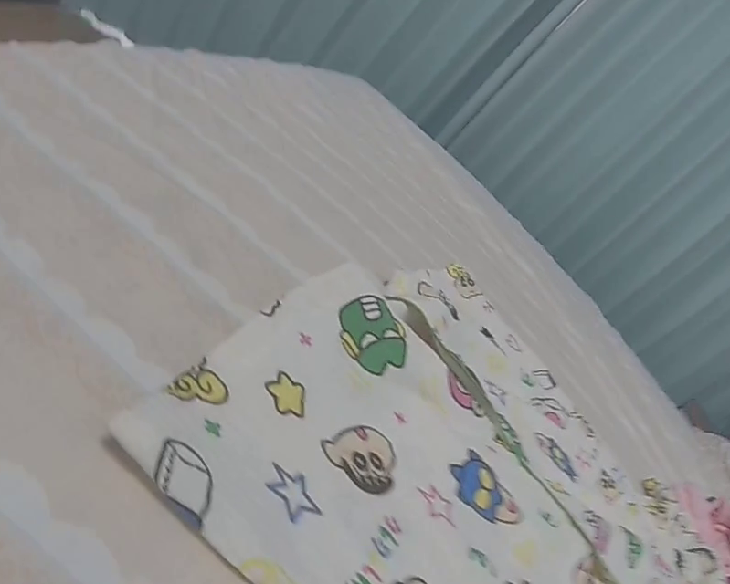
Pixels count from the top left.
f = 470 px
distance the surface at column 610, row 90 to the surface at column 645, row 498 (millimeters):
1335
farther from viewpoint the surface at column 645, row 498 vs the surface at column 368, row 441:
surface at column 645, row 498
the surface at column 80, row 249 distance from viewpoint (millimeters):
212
